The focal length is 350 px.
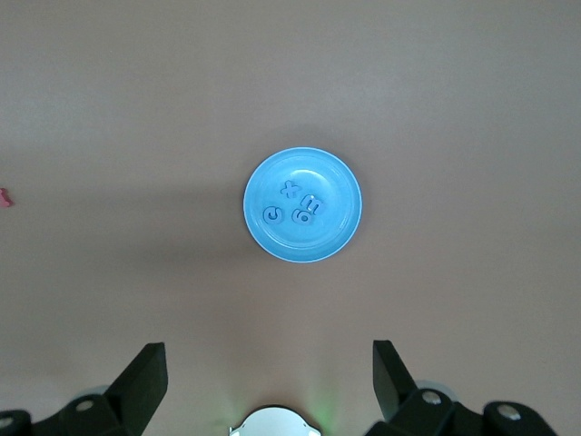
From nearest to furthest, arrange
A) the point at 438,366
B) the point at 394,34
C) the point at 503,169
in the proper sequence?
1. the point at 394,34
2. the point at 503,169
3. the point at 438,366

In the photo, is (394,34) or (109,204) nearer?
(394,34)

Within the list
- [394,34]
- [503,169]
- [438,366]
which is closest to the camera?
[394,34]

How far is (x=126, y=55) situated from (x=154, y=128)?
11.9cm

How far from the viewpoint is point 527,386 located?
692mm

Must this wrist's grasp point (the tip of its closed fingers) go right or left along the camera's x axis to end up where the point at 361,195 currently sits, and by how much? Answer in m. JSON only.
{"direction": "right", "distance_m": 0.130}

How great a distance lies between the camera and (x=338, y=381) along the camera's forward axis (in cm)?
69.4

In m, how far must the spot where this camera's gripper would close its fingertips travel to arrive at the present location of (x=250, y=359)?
0.567

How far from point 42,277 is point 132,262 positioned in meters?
0.177

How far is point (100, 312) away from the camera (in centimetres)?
66.6

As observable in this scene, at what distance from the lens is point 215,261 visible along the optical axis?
63.8 cm

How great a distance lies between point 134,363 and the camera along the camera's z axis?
0.420 ft

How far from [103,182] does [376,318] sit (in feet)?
1.801

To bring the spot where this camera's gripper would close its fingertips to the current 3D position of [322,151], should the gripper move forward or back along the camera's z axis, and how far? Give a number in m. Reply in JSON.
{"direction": "forward", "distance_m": 0.402}

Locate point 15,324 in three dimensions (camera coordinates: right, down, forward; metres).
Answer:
(-0.536, 0.204, 0.674)

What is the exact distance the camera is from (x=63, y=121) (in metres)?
0.582

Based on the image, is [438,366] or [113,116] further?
[438,366]

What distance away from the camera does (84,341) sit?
26.83 inches

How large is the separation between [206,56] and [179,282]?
1.289 ft

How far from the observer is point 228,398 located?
70.7 centimetres

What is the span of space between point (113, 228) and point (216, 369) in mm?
334

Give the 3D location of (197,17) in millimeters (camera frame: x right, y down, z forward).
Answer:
(-149, -315, 544)

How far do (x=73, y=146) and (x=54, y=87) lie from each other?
0.317ft

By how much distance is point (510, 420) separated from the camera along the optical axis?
9.1 centimetres

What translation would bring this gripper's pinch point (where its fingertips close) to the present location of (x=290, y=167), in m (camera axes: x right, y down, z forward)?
(0.008, -0.147, 0.428)

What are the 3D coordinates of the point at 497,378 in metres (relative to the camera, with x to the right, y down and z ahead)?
(0.405, 0.315, 0.689)

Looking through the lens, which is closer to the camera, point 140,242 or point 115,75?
point 115,75
